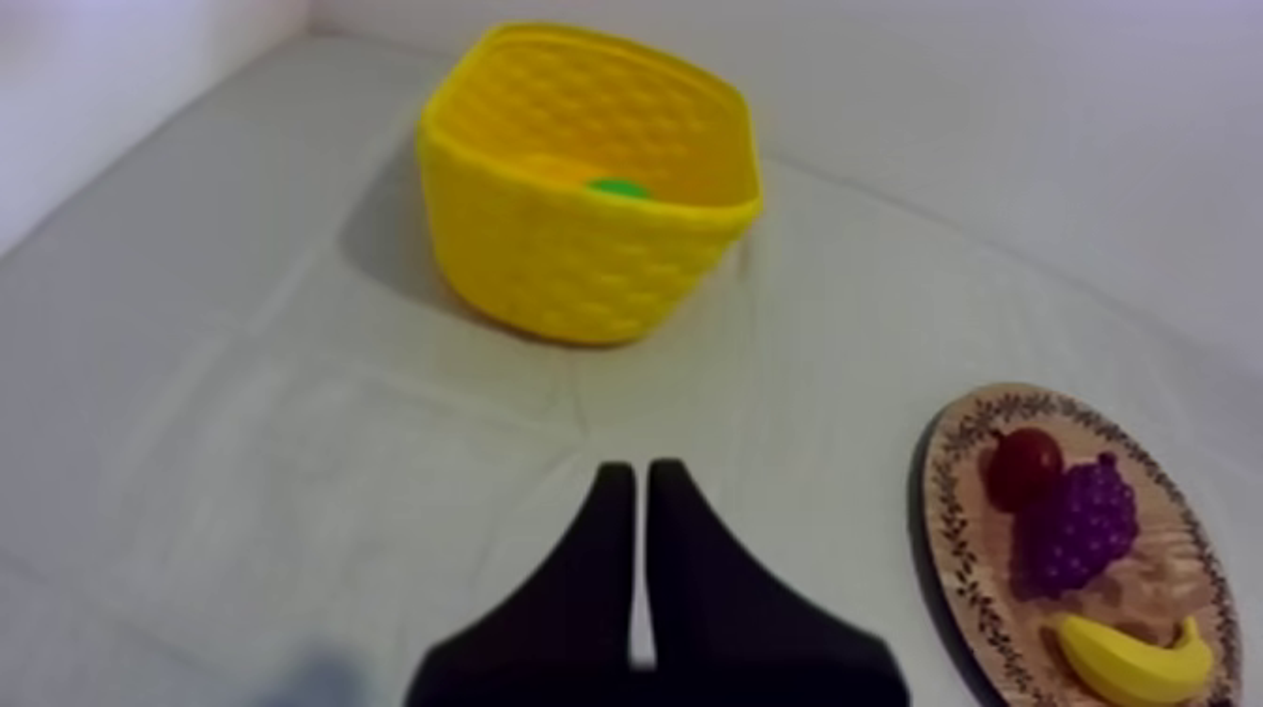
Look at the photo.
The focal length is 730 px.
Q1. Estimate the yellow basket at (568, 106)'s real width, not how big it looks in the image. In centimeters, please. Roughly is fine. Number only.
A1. 17

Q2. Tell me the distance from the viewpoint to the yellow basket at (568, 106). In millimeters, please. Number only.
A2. 533

